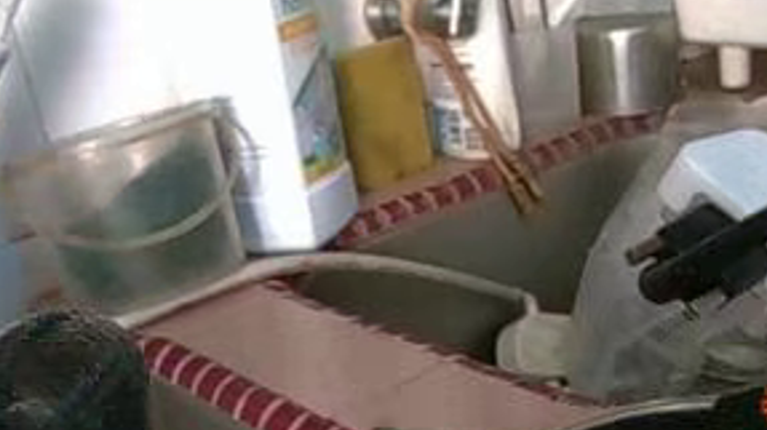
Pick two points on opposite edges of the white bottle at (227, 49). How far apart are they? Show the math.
True size ≈ 8.6 cm
Edges: (169, 59), (319, 34)
Size in the image = √((319 − 169)² + (59 − 34)²) = 152 px
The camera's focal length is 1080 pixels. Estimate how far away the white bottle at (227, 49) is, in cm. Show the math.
Depth = focal length × true size / size in the image = 1080 × 8.6 / 152 = 61.1 cm
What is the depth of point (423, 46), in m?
0.752
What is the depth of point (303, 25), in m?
0.609
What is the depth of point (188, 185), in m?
0.546
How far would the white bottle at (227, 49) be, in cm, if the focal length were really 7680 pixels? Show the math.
Depth = focal length × true size / size in the image = 7680 × 8.6 / 152 = 434.5 cm
